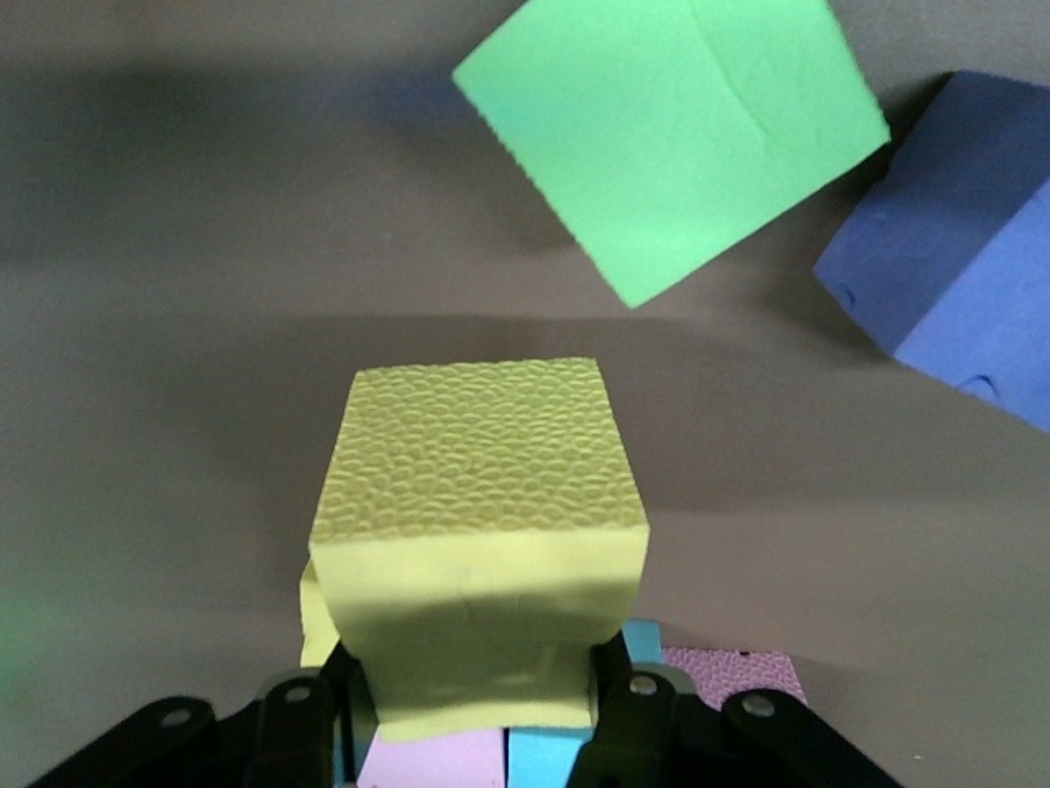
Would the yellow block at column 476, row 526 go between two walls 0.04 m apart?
no
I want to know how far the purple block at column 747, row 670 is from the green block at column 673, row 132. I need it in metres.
0.244
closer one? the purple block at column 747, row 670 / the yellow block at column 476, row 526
yellow block
